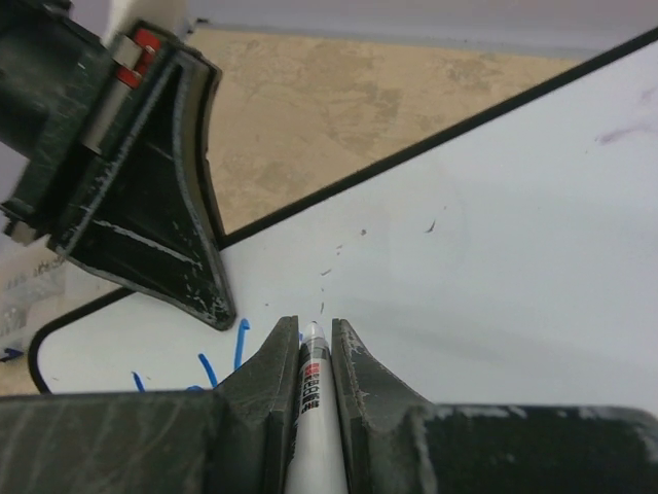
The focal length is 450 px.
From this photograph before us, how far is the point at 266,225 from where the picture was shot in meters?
0.21

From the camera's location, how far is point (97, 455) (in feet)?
0.10

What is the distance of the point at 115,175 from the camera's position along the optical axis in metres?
0.18

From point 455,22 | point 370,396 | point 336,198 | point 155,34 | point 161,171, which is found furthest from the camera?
point 455,22

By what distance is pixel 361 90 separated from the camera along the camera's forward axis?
0.56 m

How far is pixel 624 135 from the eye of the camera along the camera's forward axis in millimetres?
196

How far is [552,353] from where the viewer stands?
20.2 centimetres

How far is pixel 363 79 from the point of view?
1.859 ft

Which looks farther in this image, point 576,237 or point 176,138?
point 576,237

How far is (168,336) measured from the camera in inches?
8.89

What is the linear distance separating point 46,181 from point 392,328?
0.509ft

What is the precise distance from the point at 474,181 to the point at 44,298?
54.2cm

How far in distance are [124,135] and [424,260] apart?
136 mm

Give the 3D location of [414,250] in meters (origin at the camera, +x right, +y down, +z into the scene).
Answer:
(0.039, 0.002, 0.206)

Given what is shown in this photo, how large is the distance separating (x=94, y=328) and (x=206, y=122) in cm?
12.2

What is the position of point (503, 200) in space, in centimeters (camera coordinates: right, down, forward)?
(7.8, -2.1, 20.1)

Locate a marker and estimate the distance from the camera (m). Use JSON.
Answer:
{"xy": [312, 386], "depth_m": 0.097}

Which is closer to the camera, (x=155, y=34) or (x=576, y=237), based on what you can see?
(x=155, y=34)
